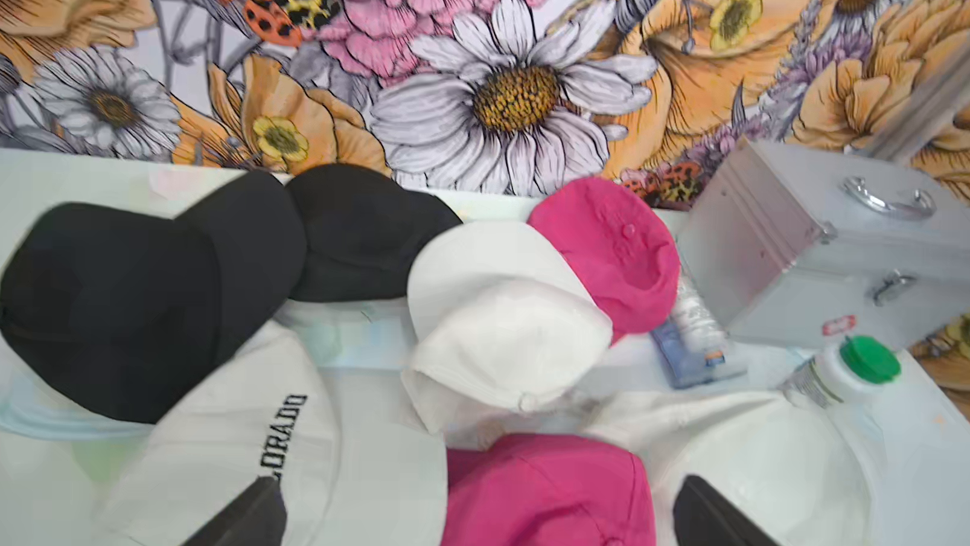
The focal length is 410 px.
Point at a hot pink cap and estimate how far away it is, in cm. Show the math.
Pixel: (614, 243)
Edges: (567, 183), (665, 319)
Size in pixels = √((665 − 567)² + (319 − 183)²) = 168 px
Physical size ≈ 19.5 cm
Depth = focal length × physical size / size in pixels = 410 × 19.5 / 168 = 47.6 cm
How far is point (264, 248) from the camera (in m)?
0.364
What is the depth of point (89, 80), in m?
0.408
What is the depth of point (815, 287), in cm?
41.0
